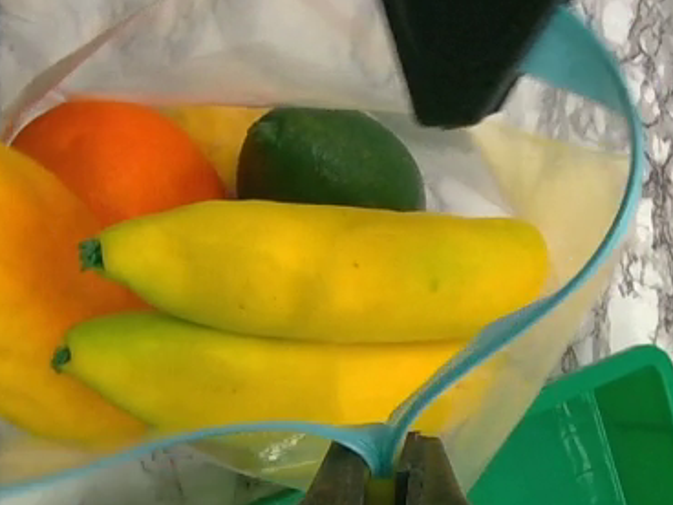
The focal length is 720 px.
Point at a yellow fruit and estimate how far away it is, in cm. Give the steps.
Position in the image: (319, 273)
Edges: (82, 256), (540, 289)
Span in pixels = √((540 - 82)² + (289 - 256)²) = 459 px
True span ≈ 11.7 cm
Distance from the camera = focal length · true span / span in pixels = 720 · 11.7 / 459 = 18.4 cm
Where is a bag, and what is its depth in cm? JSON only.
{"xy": [262, 13], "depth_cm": 37.2}
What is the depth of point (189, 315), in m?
0.170
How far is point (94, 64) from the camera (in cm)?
33.8
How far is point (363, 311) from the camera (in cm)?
17.8
